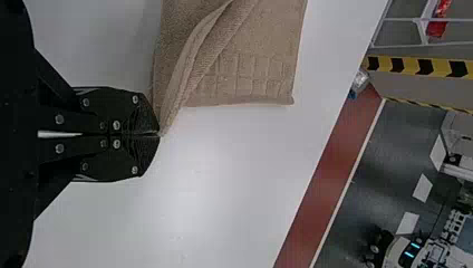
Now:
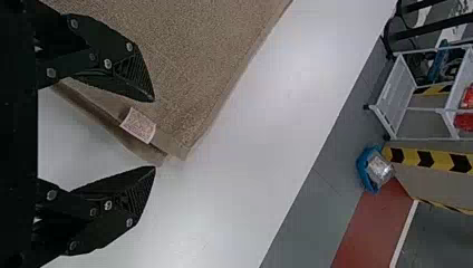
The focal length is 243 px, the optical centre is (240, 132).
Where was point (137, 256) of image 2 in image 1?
[258, 195]
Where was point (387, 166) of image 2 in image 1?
[364, 76]
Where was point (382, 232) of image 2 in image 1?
[355, 130]
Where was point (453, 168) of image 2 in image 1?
[419, 71]
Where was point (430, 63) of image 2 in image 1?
out of view
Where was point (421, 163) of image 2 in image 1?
[392, 69]
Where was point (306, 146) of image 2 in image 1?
[333, 111]
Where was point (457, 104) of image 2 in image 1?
[431, 13]
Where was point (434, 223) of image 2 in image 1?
[396, 115]
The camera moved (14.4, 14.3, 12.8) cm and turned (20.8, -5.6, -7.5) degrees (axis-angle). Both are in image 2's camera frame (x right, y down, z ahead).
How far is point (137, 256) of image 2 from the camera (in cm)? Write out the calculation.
Same point in image 1: (258, 195)
Lens distortion: small
Without the rotation = (258, 195) rotated by (-20.8, 5.6, 7.5) degrees = (271, 310)
Shift in x = 271 - 137 = 134 px
Pixels from centre = 271 - 240 = 31 px
Depth = (focal length * move right - pixels from centre * move ahead) / shift = (243 * 14.4 - 31 * 12.8) / 134 = (3499.2 - 396.8) / 134 = 3102.4 / 134 = 23.2 cm
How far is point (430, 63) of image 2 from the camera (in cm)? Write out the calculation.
Same point in image 1: out of view, so can't triangulate
Depth ≈ 227.3 cm
